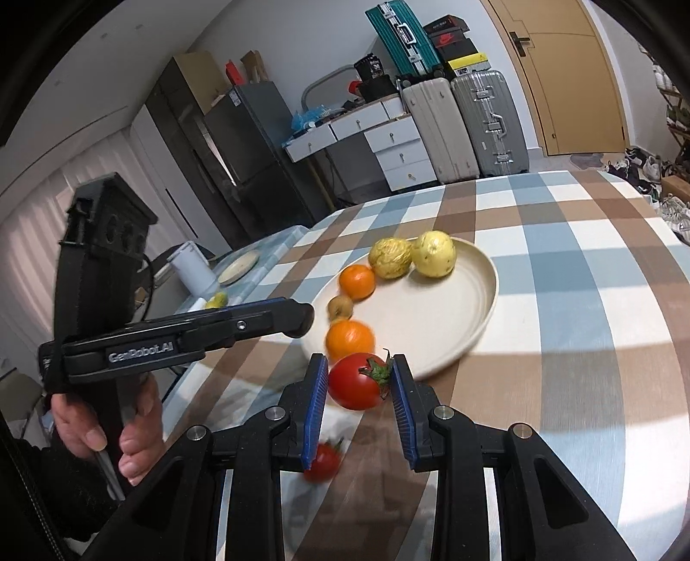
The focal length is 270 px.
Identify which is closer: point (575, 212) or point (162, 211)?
point (575, 212)

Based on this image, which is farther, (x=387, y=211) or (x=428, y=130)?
(x=428, y=130)

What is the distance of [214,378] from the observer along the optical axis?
0.325 m

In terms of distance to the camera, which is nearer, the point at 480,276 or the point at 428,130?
the point at 480,276

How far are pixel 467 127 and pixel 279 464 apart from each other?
1.784 m

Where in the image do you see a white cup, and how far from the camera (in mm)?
(192, 268), 985 mm

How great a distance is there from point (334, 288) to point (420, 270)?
109 mm

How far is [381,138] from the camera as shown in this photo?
60.14 inches

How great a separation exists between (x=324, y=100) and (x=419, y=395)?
2419mm

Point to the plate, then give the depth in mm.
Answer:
(431, 311), 246 mm

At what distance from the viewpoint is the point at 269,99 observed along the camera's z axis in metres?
1.698

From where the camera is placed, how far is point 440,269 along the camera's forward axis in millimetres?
254

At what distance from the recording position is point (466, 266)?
0.860 feet

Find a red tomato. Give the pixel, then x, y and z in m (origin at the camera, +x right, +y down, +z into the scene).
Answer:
[357, 381], at (0.000, 0.037, 0.113)

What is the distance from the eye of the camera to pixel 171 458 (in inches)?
1.93

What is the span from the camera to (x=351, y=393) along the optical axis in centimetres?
11.3

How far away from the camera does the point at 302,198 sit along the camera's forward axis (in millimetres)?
2030

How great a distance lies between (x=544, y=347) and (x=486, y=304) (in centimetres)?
6.4

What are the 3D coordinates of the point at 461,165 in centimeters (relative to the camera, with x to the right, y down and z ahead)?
(67.5, -86.1, 147.1)

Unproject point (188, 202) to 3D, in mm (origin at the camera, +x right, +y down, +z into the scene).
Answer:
(-2028, -1151, 2552)
